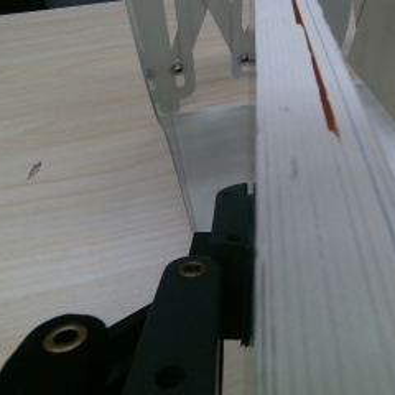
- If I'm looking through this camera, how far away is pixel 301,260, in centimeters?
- I'd estimate 6 cm.
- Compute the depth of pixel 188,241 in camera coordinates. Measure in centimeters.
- Around 22 cm.
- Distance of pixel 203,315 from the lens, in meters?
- I'd estimate 0.07 m.
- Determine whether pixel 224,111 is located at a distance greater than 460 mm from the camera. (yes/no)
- No
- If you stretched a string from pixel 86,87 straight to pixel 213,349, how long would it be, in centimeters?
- Best guess: 29 cm.
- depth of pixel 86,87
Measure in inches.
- 12 in from the camera.
